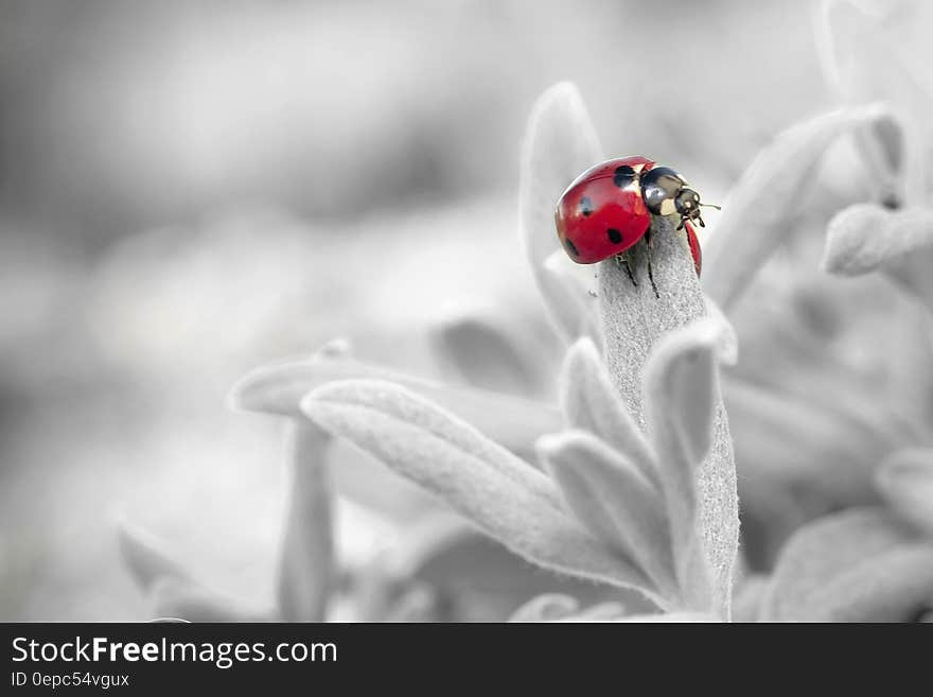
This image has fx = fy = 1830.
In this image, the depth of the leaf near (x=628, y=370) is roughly 8.1 centimeters.
